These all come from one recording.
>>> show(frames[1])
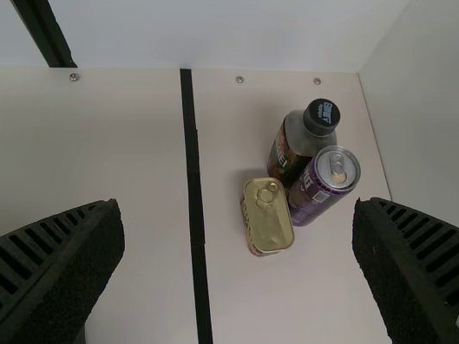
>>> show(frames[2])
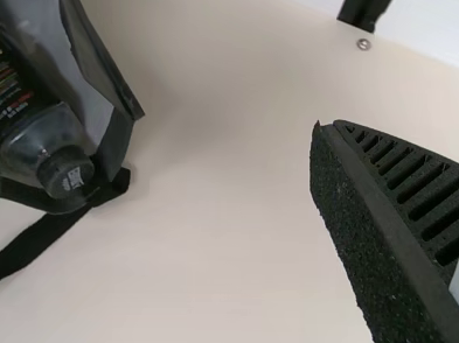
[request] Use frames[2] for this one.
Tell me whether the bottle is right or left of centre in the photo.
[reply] Left.
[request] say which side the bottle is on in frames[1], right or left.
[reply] Right.
